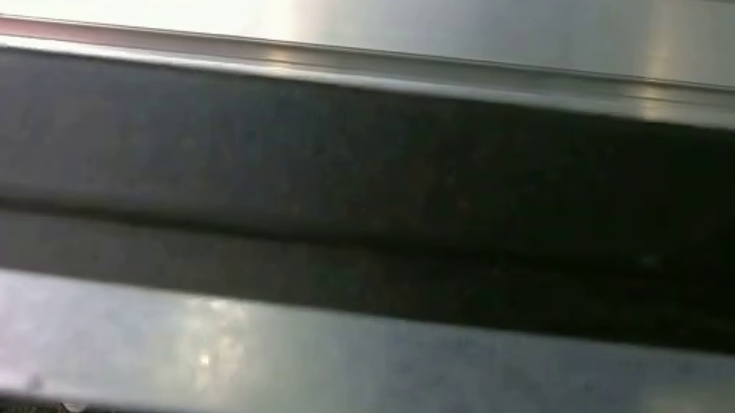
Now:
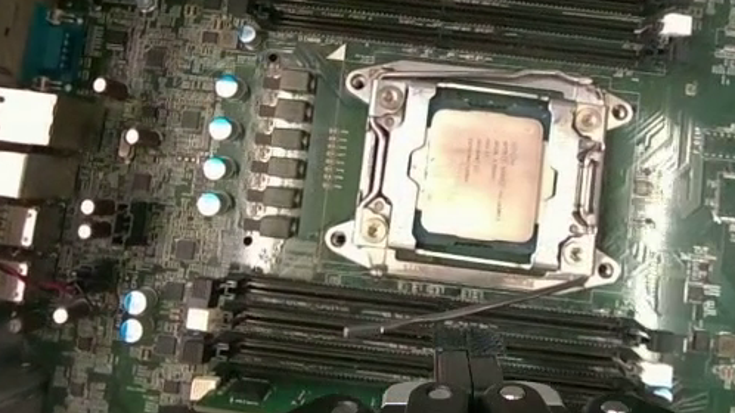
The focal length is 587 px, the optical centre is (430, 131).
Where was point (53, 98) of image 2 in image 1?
out of view
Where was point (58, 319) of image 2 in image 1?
out of view
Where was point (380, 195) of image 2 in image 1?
out of view
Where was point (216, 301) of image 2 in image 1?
out of view
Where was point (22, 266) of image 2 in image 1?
out of view
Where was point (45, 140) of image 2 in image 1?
out of view
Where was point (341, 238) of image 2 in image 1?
out of view
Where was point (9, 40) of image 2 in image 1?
out of view
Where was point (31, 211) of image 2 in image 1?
out of view
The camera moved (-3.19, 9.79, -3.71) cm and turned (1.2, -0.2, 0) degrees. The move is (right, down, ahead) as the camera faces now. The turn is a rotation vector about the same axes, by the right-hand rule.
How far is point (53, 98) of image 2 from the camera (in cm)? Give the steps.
Same point in image 1: out of view, so can't triangulate
Depth ≈ 18.4 cm
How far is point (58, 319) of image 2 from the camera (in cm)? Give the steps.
Same point in image 1: out of view, so can't triangulate
Depth ≈ 19.4 cm
